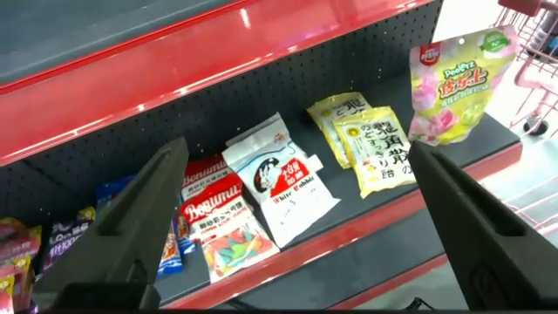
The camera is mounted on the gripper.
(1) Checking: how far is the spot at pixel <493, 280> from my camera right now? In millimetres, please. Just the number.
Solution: 83
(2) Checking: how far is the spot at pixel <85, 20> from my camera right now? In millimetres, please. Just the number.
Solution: 195
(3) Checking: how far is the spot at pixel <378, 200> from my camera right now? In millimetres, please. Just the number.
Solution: 525
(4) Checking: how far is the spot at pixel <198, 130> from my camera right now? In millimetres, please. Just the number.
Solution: 611
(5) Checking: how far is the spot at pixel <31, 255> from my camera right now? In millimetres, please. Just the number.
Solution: 559
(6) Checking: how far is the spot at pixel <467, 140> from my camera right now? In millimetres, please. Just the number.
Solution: 571
